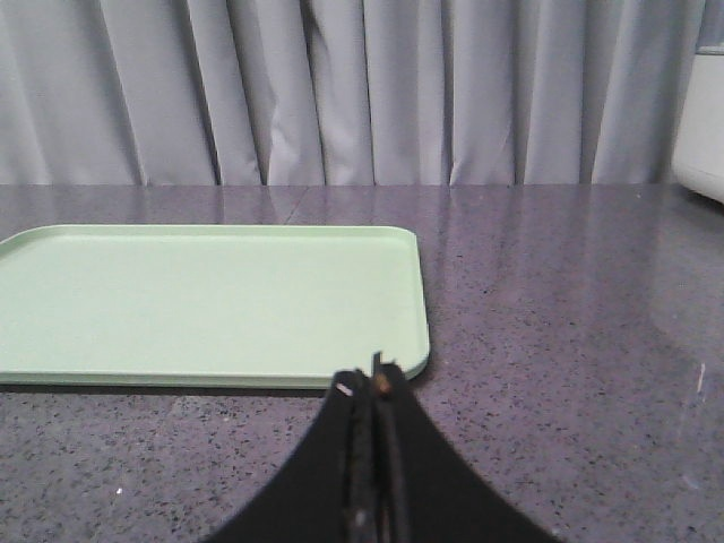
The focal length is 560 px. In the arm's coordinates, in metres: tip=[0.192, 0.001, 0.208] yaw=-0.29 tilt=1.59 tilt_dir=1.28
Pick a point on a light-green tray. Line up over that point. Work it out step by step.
Light-green tray: pixel (195, 306)
Going straight down, the gripper lands: below the image
Error right in the image ≈ -0.129 m
Error up in the image ≈ 0.263 m
Image right, in the arm's axes = (cos(yaw), sin(yaw)) = (cos(-0.29), sin(-0.29)) = (0.958, -0.286)
Image up, in the arm's axes = (-sin(yaw), cos(yaw)) = (0.286, 0.958)
Move = error right · image right + error up · image up = -0.129 · (0.958, -0.286) + 0.263 · (0.286, 0.958) = (-0.048, 0.289) m
New position = tip + move = (0.192, 0.001) + (-0.048, 0.289) = (0.144, 0.290) m
Length of the move = √((-0.048)² + 0.289²) = 0.293 m
Already lined up (within 0.02 m)? 0.293 ≥ 0.02, so no
